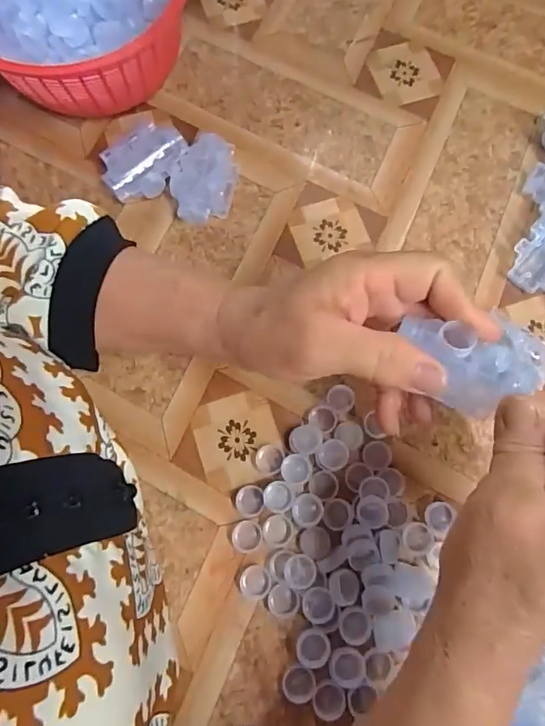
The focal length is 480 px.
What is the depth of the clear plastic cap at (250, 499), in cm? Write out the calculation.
Edges: (249, 485), (249, 517)
Real size ≈ 2.3 cm
Apparent size = 517 - 485 = 32 px
Depth = focal length × real size / apparent size = 480 × 2.3 / 32 = 34.5 cm
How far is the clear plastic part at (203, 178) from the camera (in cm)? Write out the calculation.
Edges: (203, 132), (203, 223)
Real size ≈ 7.2 cm
Apparent size = 223 - 132 = 91 px
Depth = focal length × real size / apparent size = 480 × 7.2 / 91 = 38.0 cm
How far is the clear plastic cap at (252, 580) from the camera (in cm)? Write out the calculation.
Edges: (254, 564), (254, 600)
Real size ≈ 2.4 cm
Apparent size = 600 - 564 = 36 px
Depth = focal length × real size / apparent size = 480 × 2.4 / 36 = 32.0 cm
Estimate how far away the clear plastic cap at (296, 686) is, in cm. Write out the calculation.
Edges: (297, 664), (297, 704)
Real size ≈ 2.5 cm
Apparent size = 704 - 664 = 40 px
Depth = focal length × real size / apparent size = 480 × 2.5 / 40 = 30.0 cm
